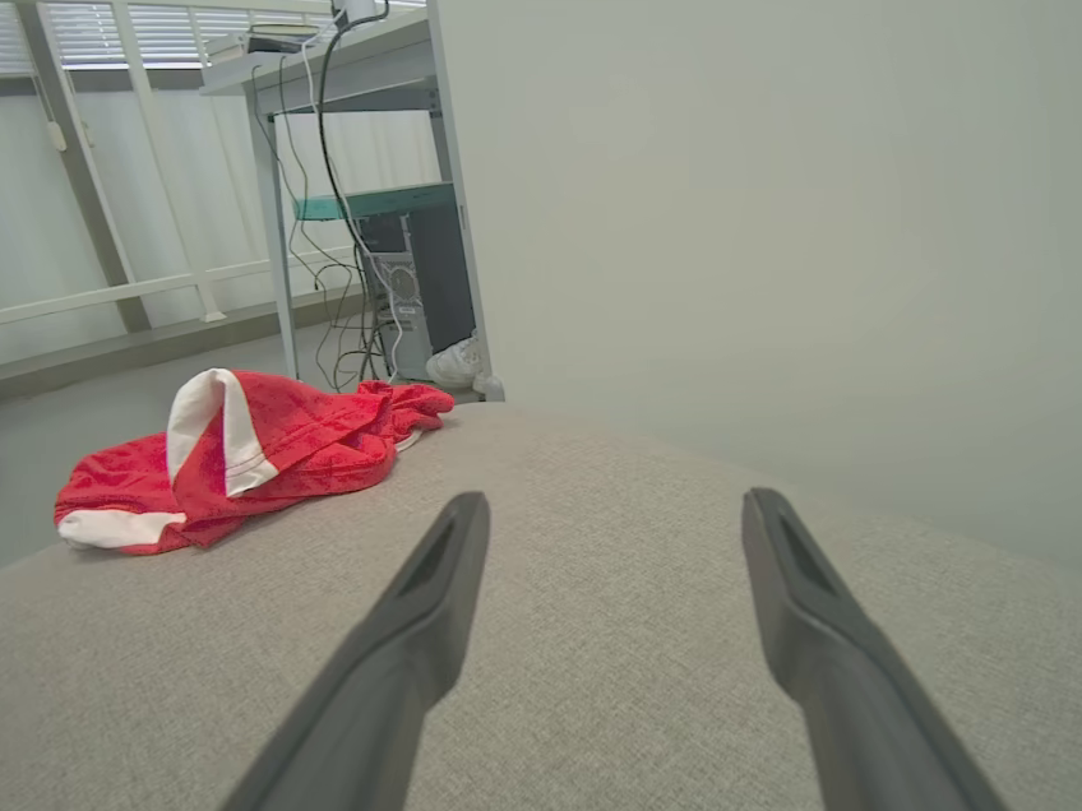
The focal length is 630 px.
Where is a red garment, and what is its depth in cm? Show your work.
Position in the image: (269, 443)
Edge pixels: (220, 370), (272, 510)
Apparent size = sqrt((272 - 220)^2 + (510 - 370)^2) = 149 px
True size: about 8.8 cm
Depth = focal length * true size / apparent size = 630 * 8.8 / 149 = 37.2 cm
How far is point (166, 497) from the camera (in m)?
0.392
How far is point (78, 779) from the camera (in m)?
0.225
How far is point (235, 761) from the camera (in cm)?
22.4
